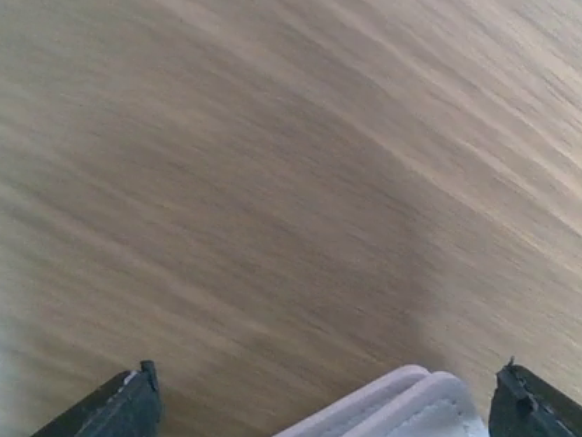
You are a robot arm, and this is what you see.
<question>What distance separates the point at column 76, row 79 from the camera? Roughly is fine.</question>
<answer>0.09 m</answer>
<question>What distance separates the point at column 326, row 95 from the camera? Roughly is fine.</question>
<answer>0.10 m</answer>
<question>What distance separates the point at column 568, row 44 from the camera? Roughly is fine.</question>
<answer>0.11 m</answer>
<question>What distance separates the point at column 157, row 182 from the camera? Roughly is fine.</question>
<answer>0.10 m</answer>
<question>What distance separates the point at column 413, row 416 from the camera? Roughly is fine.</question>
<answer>0.11 m</answer>
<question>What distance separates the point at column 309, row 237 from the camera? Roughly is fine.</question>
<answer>0.10 m</answer>
